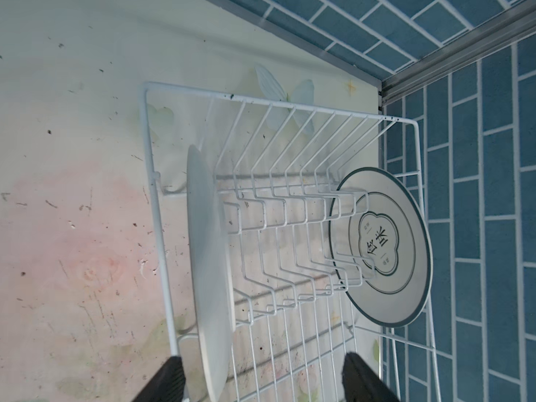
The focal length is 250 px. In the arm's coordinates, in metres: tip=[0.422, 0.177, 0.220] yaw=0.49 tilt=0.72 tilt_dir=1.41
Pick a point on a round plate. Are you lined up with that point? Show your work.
Round plate: pixel (379, 247)
Spot straight below the gripper: (218, 333)
Gap right in the picture ≈ 0.233 m
Gap up in the picture ≈ 0.044 m
Picture right, in the arm's axes = (cos(yaw), sin(yaw)) = (cos(0.49), sin(0.49)) = (0.882, 0.471)
Picture up, in the arm's axes = (-sin(yaw), cos(yaw)) = (-0.471, 0.882)
Move = gap right × picture right + gap up × picture up = 0.233 × (0.882, 0.471) + 0.044 × (-0.471, 0.882) = (0.185, 0.149) m
New position = tip + move = (0.422, 0.177) + (0.185, 0.149) = (0.607, 0.326) m
Length of the move = √(0.185² + 0.149²) = 0.238 m
Lined up (within 0.02 m)? 0.238 ≥ 0.02, so no
